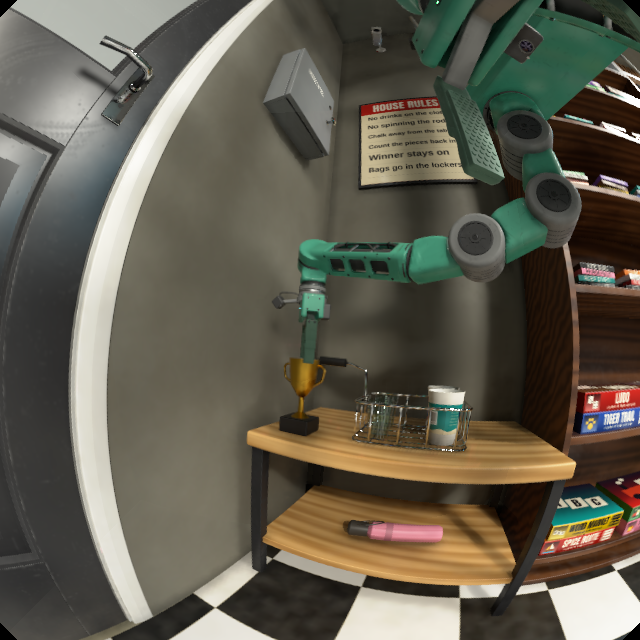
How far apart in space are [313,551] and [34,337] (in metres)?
0.677

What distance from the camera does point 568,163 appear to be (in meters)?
0.579

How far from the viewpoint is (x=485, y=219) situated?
1.160ft

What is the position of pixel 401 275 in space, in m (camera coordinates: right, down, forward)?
(0.151, -0.082, 0.471)

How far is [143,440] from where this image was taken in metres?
0.336

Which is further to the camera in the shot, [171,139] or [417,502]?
[417,502]

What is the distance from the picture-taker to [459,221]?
0.383 m

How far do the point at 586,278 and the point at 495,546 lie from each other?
0.702 metres

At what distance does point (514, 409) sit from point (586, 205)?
69.6 centimetres

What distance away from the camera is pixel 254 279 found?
0.624 meters

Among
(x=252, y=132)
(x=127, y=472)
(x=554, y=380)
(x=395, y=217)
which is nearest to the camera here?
(x=127, y=472)

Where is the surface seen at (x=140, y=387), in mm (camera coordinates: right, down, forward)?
(-283, 106, 343)

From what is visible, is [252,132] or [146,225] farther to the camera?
[252,132]

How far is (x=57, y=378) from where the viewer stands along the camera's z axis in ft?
0.735

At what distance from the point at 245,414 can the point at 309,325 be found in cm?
26.9

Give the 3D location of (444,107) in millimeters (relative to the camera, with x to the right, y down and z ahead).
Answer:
(76, -129, 112)

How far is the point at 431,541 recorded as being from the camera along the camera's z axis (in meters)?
0.459

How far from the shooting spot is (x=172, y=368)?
406 mm

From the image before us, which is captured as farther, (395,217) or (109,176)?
(395,217)

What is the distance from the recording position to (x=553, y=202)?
0.272 m

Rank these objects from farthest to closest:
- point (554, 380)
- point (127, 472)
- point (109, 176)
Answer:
point (554, 380) → point (127, 472) → point (109, 176)

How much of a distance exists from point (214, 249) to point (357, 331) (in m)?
0.591

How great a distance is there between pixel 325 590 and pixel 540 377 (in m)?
0.811
